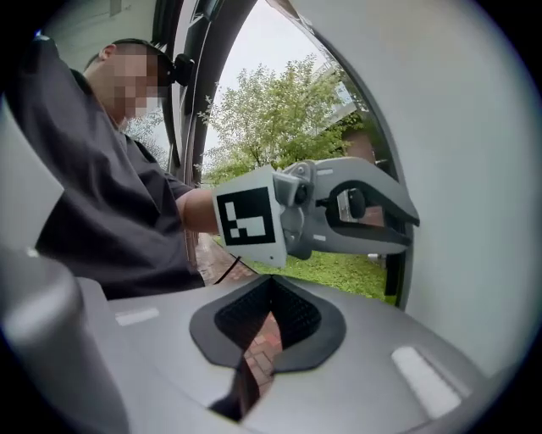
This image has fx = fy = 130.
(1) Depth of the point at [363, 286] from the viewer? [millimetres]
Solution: 1424 millimetres
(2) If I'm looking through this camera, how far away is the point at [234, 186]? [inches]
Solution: 4.6 inches
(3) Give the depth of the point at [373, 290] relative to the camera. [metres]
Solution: 1.260 metres
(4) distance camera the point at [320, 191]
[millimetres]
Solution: 116 millimetres
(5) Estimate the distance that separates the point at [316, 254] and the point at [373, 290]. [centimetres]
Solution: 206.7 centimetres
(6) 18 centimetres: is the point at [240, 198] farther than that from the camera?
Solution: No
